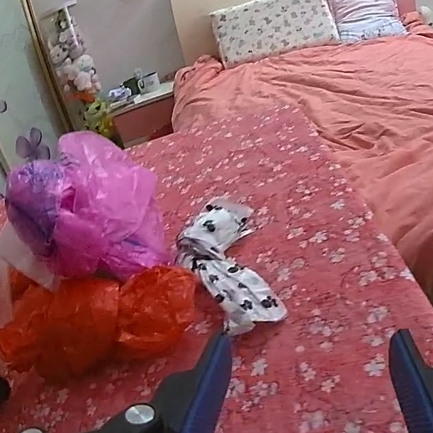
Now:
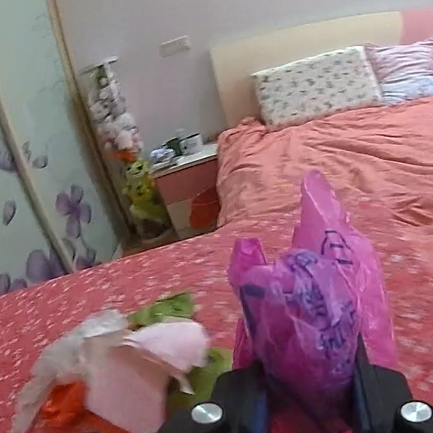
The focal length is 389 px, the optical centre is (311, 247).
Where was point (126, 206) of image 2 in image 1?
hidden
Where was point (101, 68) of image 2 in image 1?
[61, 13]
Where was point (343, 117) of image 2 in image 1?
[299, 54]
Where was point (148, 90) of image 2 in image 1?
[107, 32]
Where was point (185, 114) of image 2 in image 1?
[143, 54]
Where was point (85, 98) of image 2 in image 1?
[45, 42]
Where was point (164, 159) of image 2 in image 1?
[121, 98]
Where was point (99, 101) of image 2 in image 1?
[58, 44]
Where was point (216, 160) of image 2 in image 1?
[172, 96]
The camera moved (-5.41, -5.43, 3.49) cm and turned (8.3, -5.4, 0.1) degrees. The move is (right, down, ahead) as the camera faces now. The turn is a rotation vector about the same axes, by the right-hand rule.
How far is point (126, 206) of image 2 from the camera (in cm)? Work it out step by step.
Match in image 1: hidden, so can't triangulate
Depth by eye ≈ 239.9 cm
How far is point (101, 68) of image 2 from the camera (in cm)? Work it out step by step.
Match in image 1: (61, 13)
Lens distortion: too large to triangulate
Depth by eye ≈ 188.2 cm
